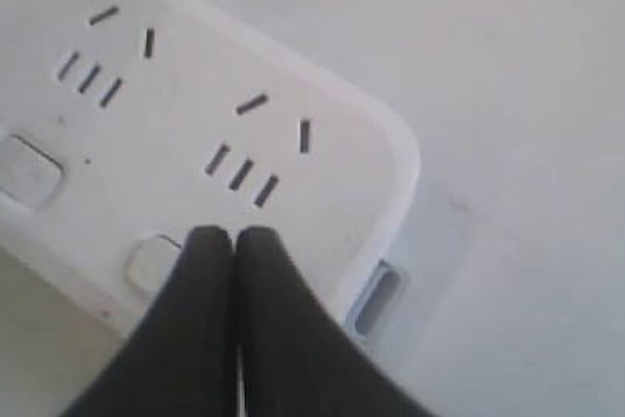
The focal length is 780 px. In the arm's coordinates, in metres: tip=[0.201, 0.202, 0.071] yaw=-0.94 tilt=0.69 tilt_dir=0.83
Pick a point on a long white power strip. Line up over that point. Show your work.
Long white power strip: at (90, 114)
Going straight down, the gripper lands at: (253, 325)
Offset right in the picture: about -0.030 m
Offset up in the picture: about 0.039 m
Picture right, in the arm's axes = (cos(yaw), sin(yaw)) = (cos(-0.94), sin(-0.94)) = (0.590, -0.808)
Picture up, in the arm's axes = (-sin(yaw), cos(yaw)) = (0.808, 0.590)
Move = offset right * picture right + offset up * picture up = -0.030 * (0.590, -0.808) + 0.039 * (0.808, 0.590) = (0.014, 0.047) m
New position = tip + move = (0.201, 0.202) + (0.014, 0.047) = (0.215, 0.249) m
Distance to move = sqrt(0.014^2 + 0.047^2) = 0.049 m
Lined up already (within 0.02 m)? 0.049 >= 0.02, so no
